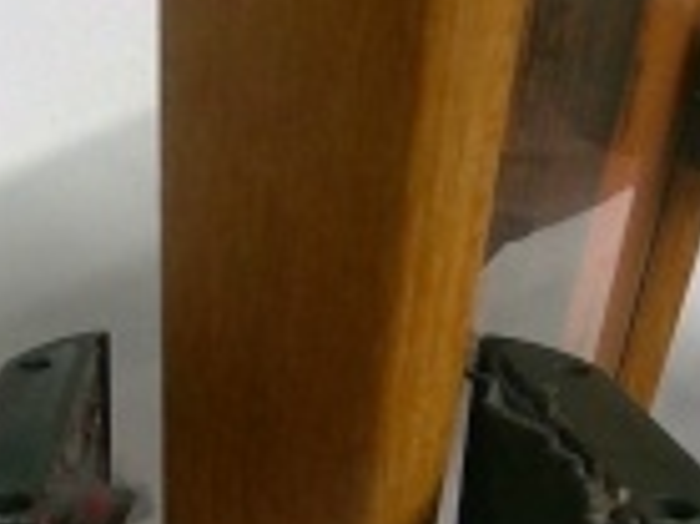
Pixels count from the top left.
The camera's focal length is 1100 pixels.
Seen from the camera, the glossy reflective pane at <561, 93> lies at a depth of 11.6 centimeters.
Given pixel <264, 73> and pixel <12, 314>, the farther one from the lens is pixel <12, 314>.
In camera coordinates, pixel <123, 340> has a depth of 22.6 centimeters.
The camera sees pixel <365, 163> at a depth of 6.7 centimeters.
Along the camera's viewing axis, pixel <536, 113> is 11.1 centimeters out.
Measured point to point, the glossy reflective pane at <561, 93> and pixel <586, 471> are 4.8 centimeters apart.
